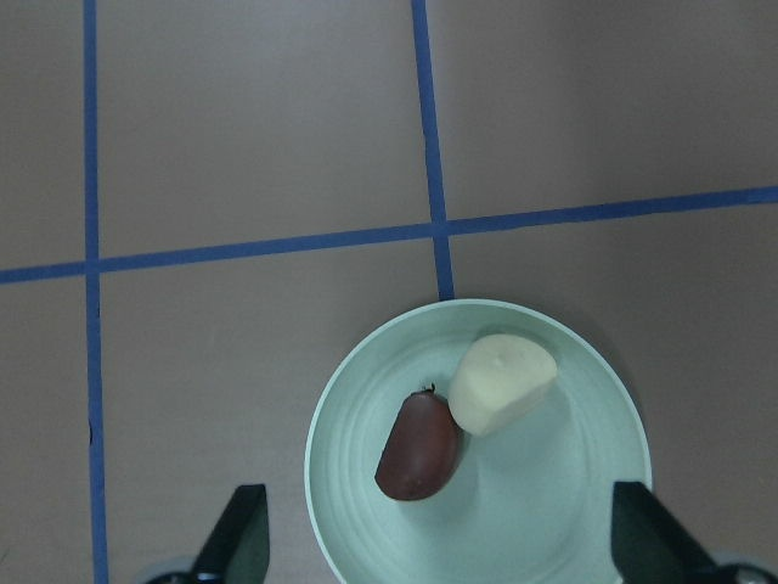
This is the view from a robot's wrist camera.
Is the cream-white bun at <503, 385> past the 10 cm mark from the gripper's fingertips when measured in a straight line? Yes.
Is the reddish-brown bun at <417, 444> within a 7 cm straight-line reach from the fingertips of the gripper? No.
